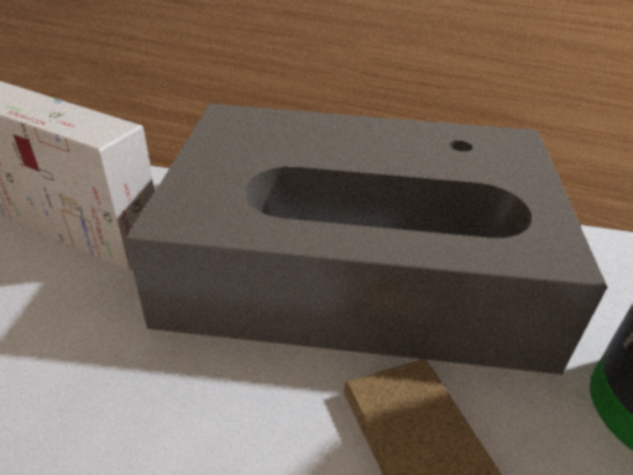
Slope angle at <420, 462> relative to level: 0 degrees
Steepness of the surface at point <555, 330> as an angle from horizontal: 90 degrees
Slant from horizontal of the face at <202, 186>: 0 degrees
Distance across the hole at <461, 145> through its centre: 1cm
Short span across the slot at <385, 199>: 4cm
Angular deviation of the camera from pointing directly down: 51 degrees
